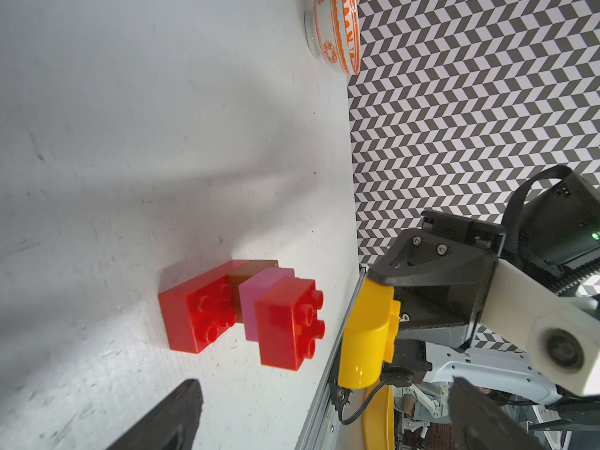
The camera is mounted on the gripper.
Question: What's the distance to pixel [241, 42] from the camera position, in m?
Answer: 0.218 meters

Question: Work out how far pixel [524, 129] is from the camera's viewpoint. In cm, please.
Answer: 51.9 centimeters

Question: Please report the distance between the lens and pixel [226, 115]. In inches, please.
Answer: 7.7 inches

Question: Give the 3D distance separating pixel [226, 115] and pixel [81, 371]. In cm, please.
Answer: 16.5 centimeters

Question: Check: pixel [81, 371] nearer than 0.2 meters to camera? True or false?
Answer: True

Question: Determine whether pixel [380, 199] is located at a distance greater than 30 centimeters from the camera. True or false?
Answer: True

